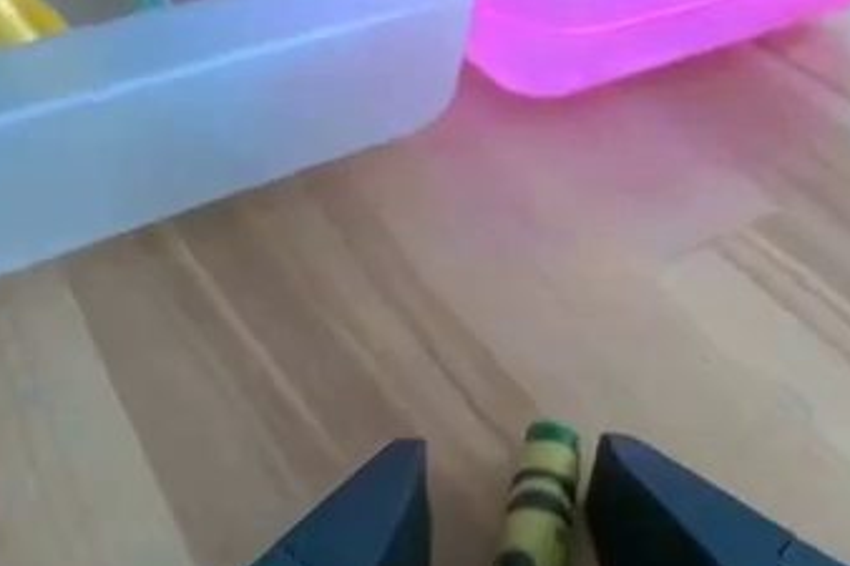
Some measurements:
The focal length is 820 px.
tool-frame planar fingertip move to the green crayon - Right 0.1 centimetres / down 0.3 centimetres
